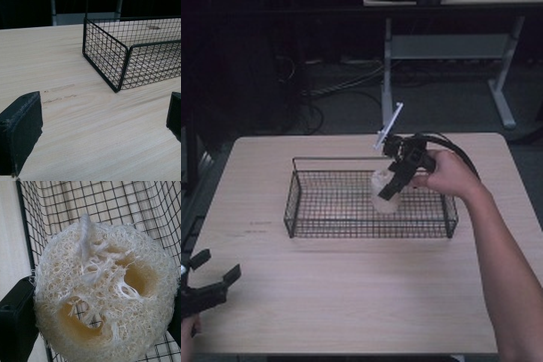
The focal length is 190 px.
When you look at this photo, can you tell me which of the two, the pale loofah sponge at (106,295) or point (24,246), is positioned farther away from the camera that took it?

Ranking the pale loofah sponge at (106,295) and point (24,246) by depth, the farther comes out as point (24,246).

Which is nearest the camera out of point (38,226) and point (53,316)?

Weighing point (38,226) against point (53,316) for camera distance, the nearer is point (53,316).

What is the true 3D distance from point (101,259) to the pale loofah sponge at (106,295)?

A straight line from point (101,259) to the pale loofah sponge at (106,295) would be 1.2 centimeters long.

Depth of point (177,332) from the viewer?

Point (177,332) lies at roughly 7.8 centimeters from the camera.

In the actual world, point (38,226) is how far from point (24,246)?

The segment joining point (38,226) and point (24,246) has a length of 3.1 centimeters.

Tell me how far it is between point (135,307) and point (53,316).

The estimated distance from point (53,316) to point (135,307) is 2.8 centimeters.

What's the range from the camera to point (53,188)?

The depth of point (53,188) is 25.4 centimeters.

